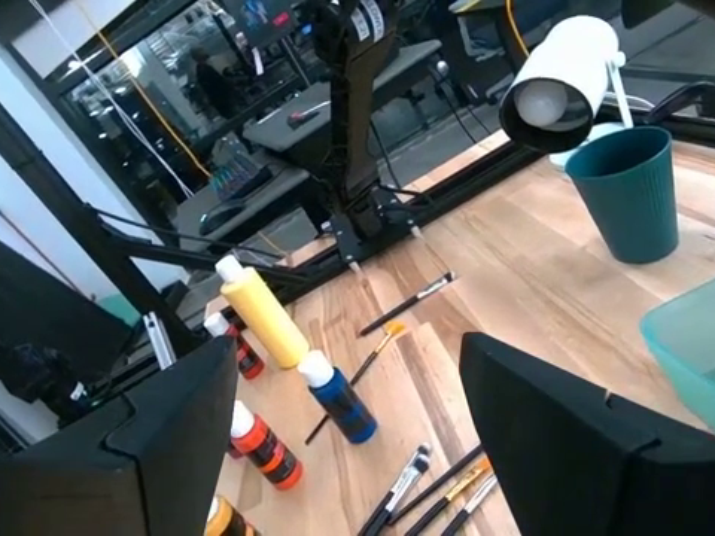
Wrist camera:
Q: For the slowest grab of the dark green cup, should the gripper parked at the right or left edge of the picture be used?
A: left
Q: If the items were numbered upward starting from the bottom of the picture, which of the orange-red bottle at pixel 253,438 or the dark green cup gets the smaller number?
A: the orange-red bottle
Q: A robot computes the horizontal offset from the dark green cup to the orange-red bottle at pixel 253,438 in image pixels, with x increasing rightward. Is that offset positive or negative?
A: negative
